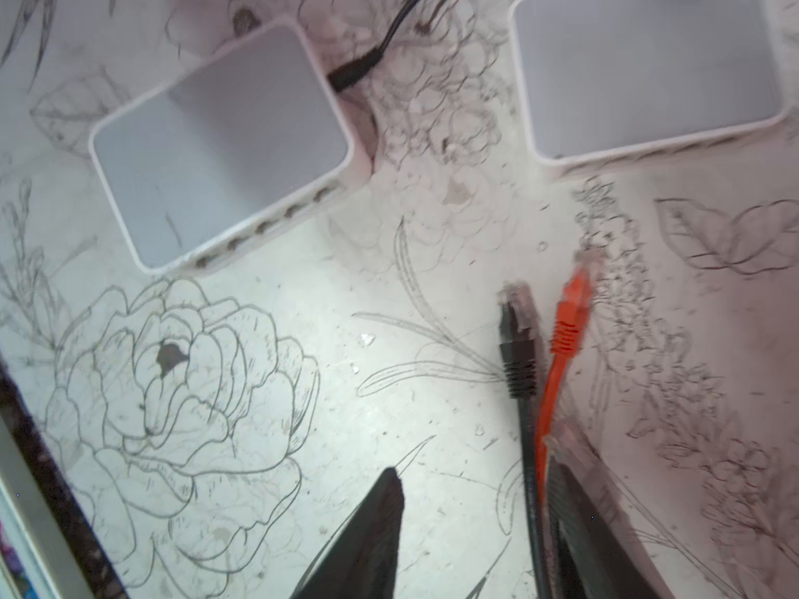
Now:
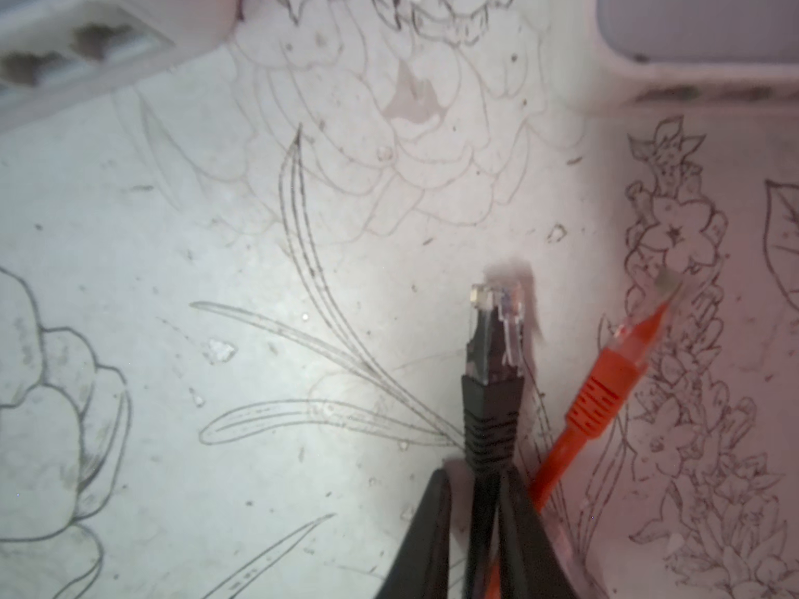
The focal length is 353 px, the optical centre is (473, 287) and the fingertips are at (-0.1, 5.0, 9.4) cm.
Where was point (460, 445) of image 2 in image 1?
[505, 380]
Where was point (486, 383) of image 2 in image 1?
[512, 342]
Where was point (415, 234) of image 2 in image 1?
[465, 259]
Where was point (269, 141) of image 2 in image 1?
[388, 225]
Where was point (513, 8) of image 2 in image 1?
[500, 143]
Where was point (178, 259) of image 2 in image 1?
[345, 291]
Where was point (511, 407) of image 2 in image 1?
[529, 357]
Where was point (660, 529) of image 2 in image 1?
[647, 426]
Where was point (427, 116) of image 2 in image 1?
[464, 200]
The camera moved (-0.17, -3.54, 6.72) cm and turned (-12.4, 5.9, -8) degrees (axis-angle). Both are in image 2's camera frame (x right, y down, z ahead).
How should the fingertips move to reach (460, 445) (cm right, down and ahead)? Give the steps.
In image 1: (505, 380)
Lens distortion: small
Without the rotation = (505, 380) rotated by (12.4, -5.9, 8) degrees = (461, 302)
Disparity in y = 302 − 445 = -143 px
Pixels from centre = 302 − 287 = 15 px
Depth = (focal length × move down − pixels from centre × move ahead) / disparity = (353 × (-3.54) − 15 × 6.72) / (-143) = (-1249.62 − 100.8) / (-143) = -1350.42 / (-143) = 9.4 cm
Right of the camera ≈ -0.3 cm
Down from the camera ≈ 4.0 cm
Offset = (right, down, depth) − fingertips = (-0.3, 4.0, 9.4) − (-0.1, 5.0, 9.4) = (-0.2, -1.0, 0.0) cm
Between the fingers? yes
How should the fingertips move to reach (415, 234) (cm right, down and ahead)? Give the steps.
In image 1: (465, 259)
Lens distortion: small
Without the rotation = (465, 259) rotated by (12.4, -5.9, 8) degrees = (437, 176)
Disparity in y = 176 − 234 = -58 px
Pixels from centre = 176 − 287 = -111 px
Depth = (focal length × move down − pixels from centre × move ahead) / disparity = (353 × (-3.54) − (-111) × 6.72) / (-58) = (-1249.62 − (-745.92)) / (-58) = -503.7 / (-58) = 8.7 cm
Right of the camera = (x − centre x) × depth / focal length = (415 − 473) × 8.7 / 353 = -1.4 cm
Down from the camera = (y − centre y) × depth / focal length = (234 − 287) × 8.7 / 353 = -1.3 cm
Offset = (right, down, depth) − fingertips = (-1.4, -1.3, 8.7) − (-0.1, 5.0, 9.4) = (-1.3, -6.3, -0.7) cm
Between the fingers? no
